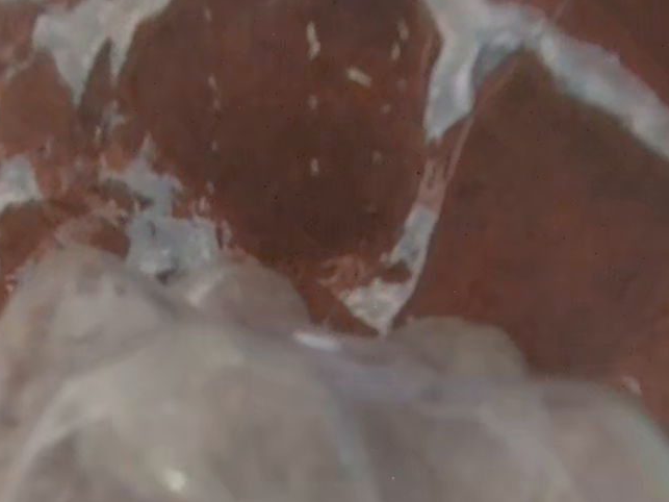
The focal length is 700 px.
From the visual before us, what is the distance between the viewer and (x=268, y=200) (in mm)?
93

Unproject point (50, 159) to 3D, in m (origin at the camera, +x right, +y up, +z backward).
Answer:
(-0.038, 0.011, -0.091)

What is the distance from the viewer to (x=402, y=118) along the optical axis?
9.4 centimetres

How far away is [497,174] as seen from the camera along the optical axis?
0.094 m

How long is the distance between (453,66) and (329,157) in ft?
0.057

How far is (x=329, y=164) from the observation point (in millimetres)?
93

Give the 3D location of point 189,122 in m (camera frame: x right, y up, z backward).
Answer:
(-0.019, 0.015, -0.092)

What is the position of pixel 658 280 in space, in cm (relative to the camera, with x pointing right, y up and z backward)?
(3.8, -0.4, -9.5)

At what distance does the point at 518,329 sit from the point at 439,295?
0.41 inches

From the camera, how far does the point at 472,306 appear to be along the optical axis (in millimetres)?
94

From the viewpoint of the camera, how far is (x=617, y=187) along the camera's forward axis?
95 mm

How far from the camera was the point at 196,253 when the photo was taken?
9.2cm

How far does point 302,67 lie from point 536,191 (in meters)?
0.032

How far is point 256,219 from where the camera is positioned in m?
0.093

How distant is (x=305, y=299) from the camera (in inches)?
3.66
